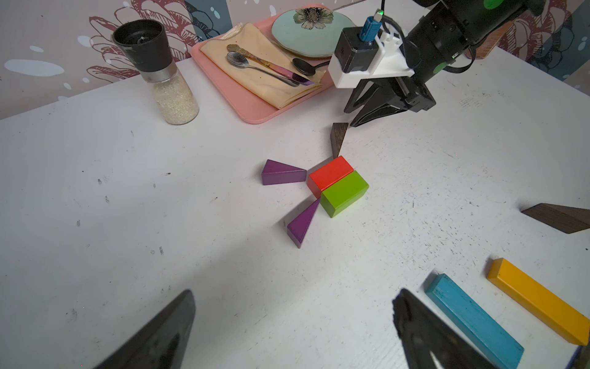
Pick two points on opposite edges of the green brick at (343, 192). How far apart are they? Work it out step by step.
Actual span ≈ 3.3 cm
Opposite edges: (336, 182), (351, 203)
Span in pixels = √((351 − 336)² + (203 − 182)²) = 26 px
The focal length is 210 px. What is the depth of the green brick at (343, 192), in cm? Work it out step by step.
Distance from the camera = focal length × actual span ÷ span in pixels = 210 × 3.3 ÷ 26 = 26.7 cm
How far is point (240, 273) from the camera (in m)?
0.252
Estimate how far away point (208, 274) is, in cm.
25.1
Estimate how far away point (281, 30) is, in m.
0.486
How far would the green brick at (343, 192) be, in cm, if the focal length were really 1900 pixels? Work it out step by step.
Distance from the camera = focal length × actual span ÷ span in pixels = 1900 × 3.3 ÷ 26 = 241.2 cm
